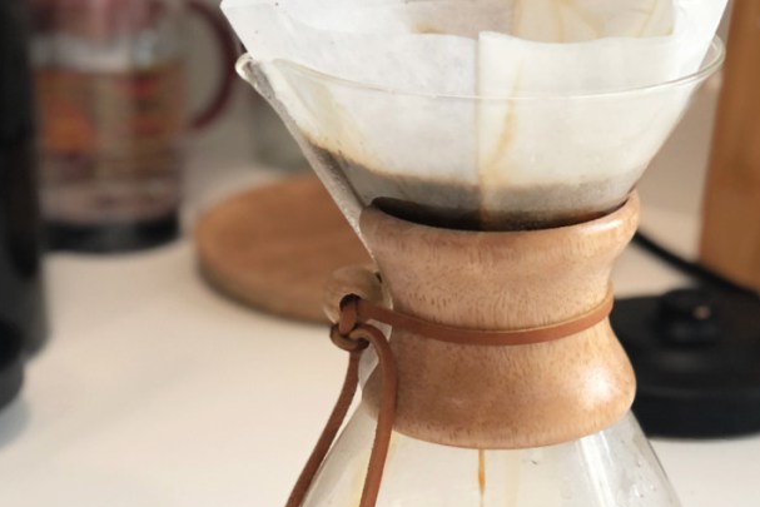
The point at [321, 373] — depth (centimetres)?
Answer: 104.3 centimetres.
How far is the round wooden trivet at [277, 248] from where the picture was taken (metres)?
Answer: 1.156 metres.
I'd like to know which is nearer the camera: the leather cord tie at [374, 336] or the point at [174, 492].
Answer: The leather cord tie at [374, 336].
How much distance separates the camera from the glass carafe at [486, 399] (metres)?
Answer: 0.732 metres.
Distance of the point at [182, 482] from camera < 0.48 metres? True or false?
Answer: False.
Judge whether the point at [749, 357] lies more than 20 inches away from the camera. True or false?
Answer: True.
